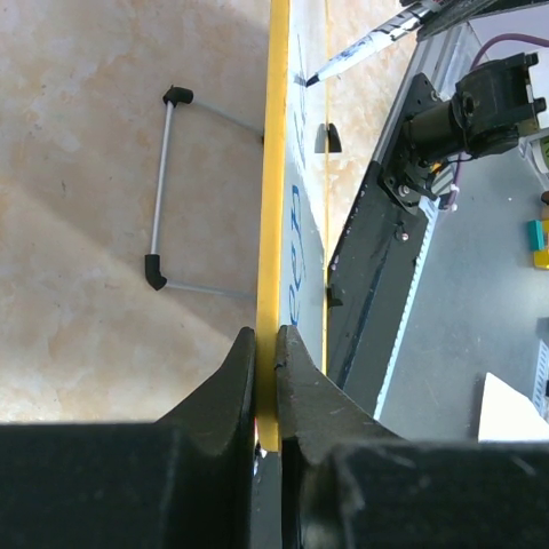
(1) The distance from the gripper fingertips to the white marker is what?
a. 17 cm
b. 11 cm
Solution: a
